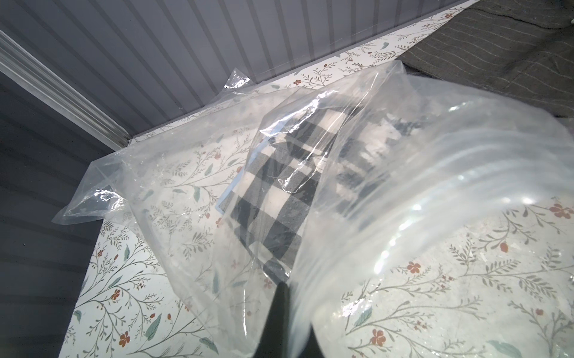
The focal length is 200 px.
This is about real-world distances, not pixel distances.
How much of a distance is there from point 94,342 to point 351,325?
38.9 cm

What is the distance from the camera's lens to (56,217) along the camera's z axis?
0.412 m

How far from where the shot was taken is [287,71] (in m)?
0.546

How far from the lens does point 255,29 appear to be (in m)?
0.457

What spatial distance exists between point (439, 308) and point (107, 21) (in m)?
0.707

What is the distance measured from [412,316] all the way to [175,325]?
31.7cm

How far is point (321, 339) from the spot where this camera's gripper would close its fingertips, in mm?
186

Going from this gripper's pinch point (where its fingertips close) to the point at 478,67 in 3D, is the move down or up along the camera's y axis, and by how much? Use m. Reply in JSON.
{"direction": "up", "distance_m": 0.229}

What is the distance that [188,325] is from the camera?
0.939ft

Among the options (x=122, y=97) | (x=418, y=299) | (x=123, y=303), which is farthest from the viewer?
(x=122, y=97)

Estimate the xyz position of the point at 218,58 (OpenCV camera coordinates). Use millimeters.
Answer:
(-166, -274, 489)

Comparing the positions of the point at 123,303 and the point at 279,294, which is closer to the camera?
the point at 279,294

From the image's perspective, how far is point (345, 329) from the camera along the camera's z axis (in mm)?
234

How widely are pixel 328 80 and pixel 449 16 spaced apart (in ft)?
1.041

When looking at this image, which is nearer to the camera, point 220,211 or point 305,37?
point 220,211

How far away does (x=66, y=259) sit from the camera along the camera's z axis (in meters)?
0.406

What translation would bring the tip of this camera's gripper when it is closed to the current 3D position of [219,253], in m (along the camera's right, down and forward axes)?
(-0.105, 0.060, 0.218)

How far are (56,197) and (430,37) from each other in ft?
2.789

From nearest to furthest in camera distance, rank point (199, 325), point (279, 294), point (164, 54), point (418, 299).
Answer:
point (279, 294) → point (418, 299) → point (199, 325) → point (164, 54)

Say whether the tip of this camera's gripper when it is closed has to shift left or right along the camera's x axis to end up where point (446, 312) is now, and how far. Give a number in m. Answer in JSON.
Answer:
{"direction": "right", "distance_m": 0.179}

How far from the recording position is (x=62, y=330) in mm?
360

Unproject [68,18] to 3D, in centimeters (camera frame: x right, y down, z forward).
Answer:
(-42.1, -28.8, 38.6)

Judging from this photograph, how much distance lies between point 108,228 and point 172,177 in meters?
0.167

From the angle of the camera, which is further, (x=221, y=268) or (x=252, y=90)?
(x=252, y=90)

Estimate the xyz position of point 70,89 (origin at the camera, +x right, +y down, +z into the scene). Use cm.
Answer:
(-51.5, -19.7, 47.6)

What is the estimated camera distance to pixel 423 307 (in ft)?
0.767

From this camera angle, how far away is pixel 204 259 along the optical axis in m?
0.323
